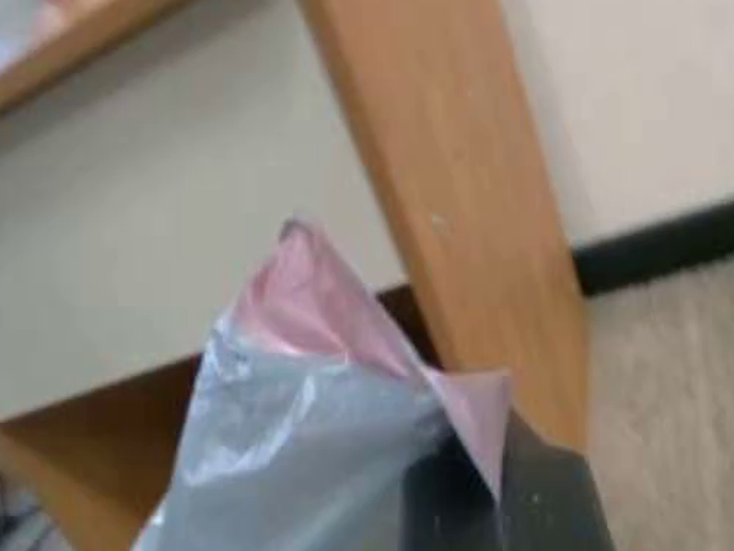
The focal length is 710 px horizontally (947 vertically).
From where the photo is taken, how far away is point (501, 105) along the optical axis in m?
0.587

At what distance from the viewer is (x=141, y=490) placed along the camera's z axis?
0.677 meters

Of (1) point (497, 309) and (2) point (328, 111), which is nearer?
(2) point (328, 111)

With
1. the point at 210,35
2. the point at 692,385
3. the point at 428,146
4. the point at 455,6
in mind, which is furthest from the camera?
the point at 692,385

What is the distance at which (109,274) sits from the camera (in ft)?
1.487

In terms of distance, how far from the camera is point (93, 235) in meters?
0.440

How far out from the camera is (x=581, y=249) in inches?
29.59

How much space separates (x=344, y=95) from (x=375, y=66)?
0.091ft

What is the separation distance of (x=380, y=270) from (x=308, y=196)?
0.049m

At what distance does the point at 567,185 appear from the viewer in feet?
2.384

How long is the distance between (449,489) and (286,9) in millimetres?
259

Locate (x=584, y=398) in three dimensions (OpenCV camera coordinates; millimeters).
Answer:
(212, 88, 667)

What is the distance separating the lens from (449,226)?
0.429 metres

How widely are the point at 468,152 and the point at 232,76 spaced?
0.182 m

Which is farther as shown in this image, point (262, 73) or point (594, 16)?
point (594, 16)

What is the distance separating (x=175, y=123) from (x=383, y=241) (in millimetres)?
117

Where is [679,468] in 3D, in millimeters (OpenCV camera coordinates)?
(268, 123, 578)

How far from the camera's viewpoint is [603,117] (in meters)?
0.683

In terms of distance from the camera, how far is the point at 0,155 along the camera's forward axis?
43.0cm

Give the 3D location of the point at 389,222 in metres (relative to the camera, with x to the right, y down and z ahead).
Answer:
(0.013, -0.021, 0.382)

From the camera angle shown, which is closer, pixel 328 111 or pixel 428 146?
pixel 328 111

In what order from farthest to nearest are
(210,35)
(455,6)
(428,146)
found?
(455,6) > (428,146) > (210,35)

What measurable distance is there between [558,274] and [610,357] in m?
0.101
